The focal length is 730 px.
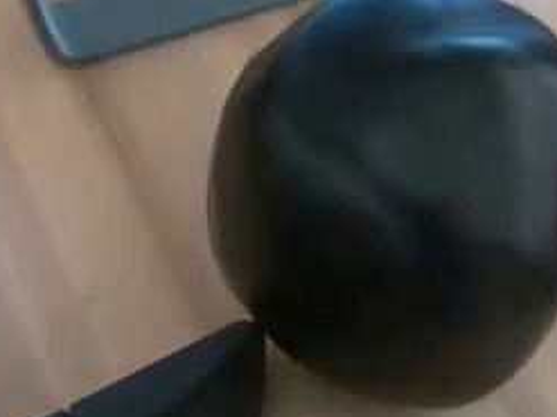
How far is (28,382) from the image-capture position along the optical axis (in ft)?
0.360

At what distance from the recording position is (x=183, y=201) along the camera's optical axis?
0.411 feet

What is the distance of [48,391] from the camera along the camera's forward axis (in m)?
0.109

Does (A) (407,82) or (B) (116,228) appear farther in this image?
(B) (116,228)

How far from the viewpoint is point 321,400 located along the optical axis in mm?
109

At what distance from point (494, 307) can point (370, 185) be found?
21mm

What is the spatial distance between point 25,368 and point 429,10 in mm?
74

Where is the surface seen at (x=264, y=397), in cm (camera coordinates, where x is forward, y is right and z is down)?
(10.9, -0.2, 2.8)

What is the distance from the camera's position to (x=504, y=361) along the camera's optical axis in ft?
0.300

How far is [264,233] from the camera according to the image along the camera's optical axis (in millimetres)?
90

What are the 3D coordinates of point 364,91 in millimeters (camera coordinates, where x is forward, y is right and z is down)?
(84, 10, -13)

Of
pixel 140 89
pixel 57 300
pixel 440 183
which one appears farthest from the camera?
pixel 140 89

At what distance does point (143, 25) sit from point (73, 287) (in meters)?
0.052

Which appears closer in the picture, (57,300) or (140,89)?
(57,300)

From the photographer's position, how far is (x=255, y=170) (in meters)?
0.089

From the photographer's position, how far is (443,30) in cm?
8.6

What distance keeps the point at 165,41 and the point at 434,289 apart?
8.1 centimetres

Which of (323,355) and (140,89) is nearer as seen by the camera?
(323,355)

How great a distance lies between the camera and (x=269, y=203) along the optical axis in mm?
88

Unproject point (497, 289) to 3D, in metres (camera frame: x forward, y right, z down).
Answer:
(0.083, 0.026, 0.010)

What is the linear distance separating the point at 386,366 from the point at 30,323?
0.054 metres

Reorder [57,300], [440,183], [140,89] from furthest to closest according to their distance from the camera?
[140,89], [57,300], [440,183]
